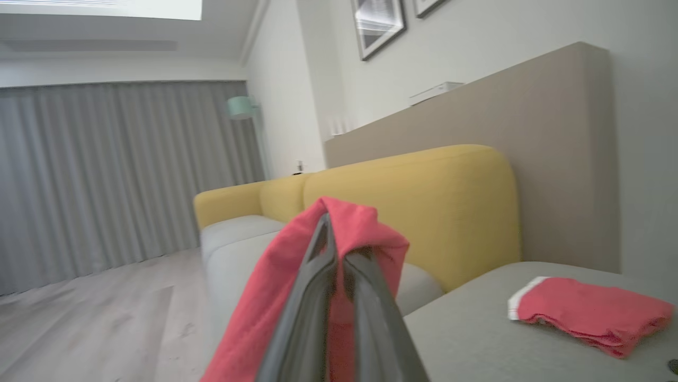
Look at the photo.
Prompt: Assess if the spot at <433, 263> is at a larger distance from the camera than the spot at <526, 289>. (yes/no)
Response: yes

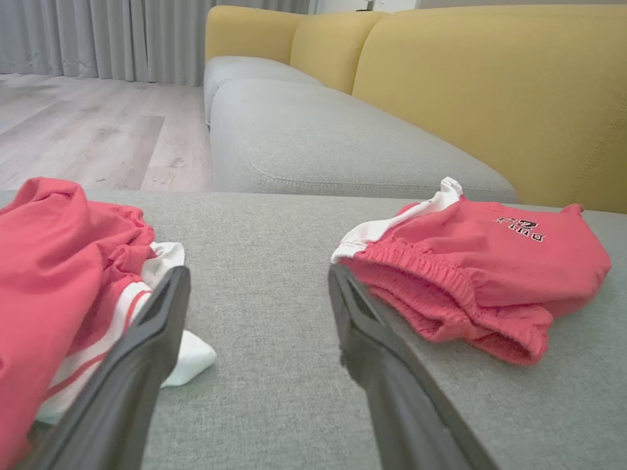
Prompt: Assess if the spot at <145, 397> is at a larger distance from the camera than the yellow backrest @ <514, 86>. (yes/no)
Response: no

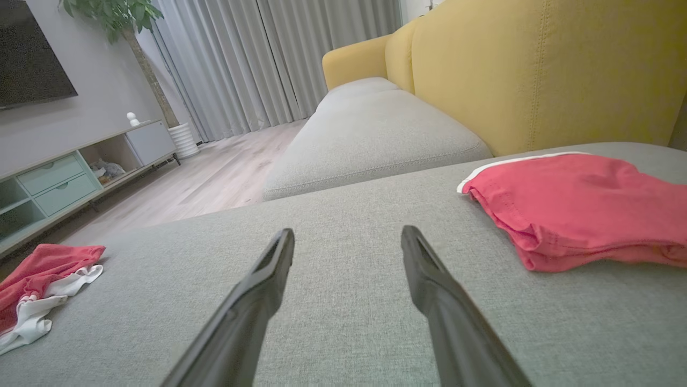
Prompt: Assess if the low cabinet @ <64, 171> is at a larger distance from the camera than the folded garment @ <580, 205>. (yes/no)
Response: yes

